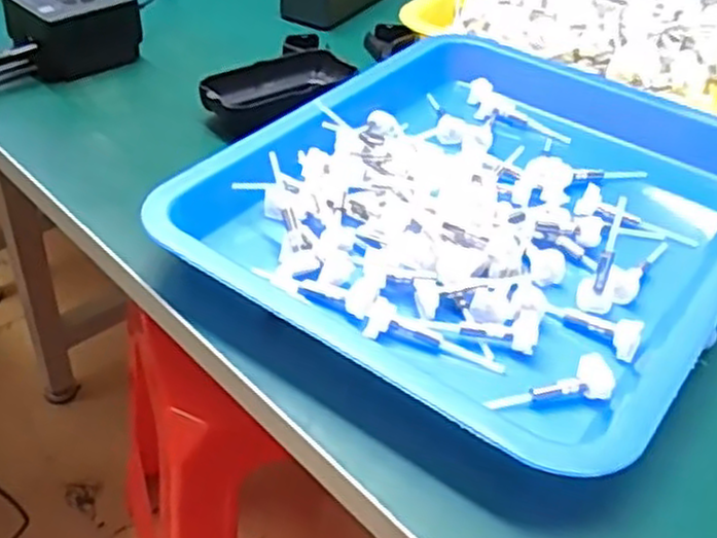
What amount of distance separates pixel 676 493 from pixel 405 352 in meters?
0.126

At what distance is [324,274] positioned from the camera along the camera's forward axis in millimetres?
388

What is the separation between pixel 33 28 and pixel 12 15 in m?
0.037

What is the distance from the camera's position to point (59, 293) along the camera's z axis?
1162 millimetres

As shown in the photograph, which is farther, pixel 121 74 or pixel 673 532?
pixel 121 74

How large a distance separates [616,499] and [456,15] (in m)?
0.447

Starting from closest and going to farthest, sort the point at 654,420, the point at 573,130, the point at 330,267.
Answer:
the point at 654,420 → the point at 330,267 → the point at 573,130

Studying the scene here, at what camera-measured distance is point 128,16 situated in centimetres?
56.6

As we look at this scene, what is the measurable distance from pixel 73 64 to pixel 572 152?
360mm

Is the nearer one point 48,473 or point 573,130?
point 573,130

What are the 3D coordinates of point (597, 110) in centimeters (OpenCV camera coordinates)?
(16.5, -11.0, 54.9)

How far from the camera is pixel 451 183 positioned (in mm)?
441

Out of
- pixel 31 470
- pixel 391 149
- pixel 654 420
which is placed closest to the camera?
pixel 654 420

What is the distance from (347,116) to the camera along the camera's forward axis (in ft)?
1.723

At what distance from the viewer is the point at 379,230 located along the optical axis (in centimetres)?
41.1

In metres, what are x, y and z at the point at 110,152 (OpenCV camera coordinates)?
(-0.161, -0.075, 0.487)

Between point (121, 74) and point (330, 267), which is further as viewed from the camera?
point (121, 74)

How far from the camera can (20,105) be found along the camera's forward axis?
0.521 m

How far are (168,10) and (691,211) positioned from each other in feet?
1.491

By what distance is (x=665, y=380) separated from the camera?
32.6cm

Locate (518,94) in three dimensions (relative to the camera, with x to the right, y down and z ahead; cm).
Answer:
(11.4, -12.5, 55.8)

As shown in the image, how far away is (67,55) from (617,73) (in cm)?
40.1

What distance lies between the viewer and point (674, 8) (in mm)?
629
